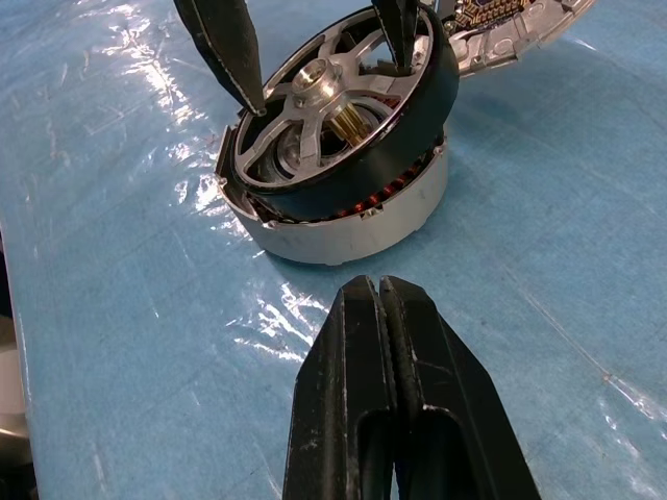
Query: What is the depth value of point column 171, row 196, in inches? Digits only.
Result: 8.7
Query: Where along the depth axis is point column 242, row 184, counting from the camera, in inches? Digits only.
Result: 5.9
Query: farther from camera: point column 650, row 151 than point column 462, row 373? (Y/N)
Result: Y
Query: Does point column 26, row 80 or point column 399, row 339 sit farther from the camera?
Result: point column 26, row 80
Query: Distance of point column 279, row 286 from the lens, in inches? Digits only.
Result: 6.8
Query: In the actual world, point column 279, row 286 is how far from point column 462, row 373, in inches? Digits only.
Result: 4.5
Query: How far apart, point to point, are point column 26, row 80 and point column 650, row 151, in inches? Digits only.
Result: 17.4
